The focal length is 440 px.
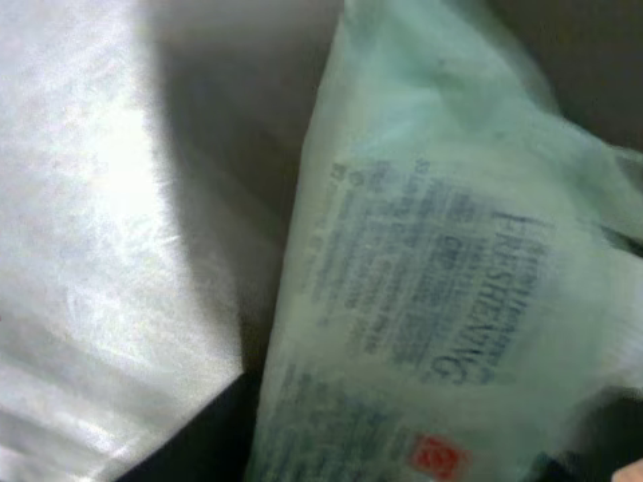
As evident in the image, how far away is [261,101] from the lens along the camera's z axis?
0.07 metres

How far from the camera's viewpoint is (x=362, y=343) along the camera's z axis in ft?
0.23

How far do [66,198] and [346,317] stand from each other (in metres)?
0.05

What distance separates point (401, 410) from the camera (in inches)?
2.67

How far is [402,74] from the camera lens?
0.221 ft

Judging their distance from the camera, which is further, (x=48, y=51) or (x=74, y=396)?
(x=74, y=396)

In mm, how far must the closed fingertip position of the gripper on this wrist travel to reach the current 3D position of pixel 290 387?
27

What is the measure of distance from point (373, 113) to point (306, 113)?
0.01m

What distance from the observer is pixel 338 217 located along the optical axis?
2.81 inches

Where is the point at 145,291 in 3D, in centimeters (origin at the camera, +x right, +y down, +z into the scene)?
(-3.4, 1.0, 8.7)

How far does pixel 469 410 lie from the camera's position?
0.221 ft

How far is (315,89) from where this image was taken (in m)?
0.07

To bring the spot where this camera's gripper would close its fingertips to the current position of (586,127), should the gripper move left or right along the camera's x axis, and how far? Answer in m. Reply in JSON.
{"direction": "right", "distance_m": 0.040}

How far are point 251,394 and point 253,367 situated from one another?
1.1cm

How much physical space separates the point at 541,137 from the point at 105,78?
0.07 meters

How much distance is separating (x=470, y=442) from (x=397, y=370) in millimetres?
15

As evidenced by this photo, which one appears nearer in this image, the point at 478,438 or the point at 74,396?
the point at 478,438

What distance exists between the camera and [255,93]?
2.68 inches

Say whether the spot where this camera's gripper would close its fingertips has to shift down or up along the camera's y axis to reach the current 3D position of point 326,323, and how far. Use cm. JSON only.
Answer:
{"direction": "up", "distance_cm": 2.1}

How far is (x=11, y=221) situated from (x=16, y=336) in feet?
0.09

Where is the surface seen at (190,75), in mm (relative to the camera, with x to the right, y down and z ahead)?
(-20, -25, 67)

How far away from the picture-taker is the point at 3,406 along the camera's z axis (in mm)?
103

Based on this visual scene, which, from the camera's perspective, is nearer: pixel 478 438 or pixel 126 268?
pixel 478 438

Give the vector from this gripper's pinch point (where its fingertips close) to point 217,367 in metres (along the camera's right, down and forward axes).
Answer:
(-0.027, -0.006, 0.001)

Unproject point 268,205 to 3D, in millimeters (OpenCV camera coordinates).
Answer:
(-9, -6, 77)
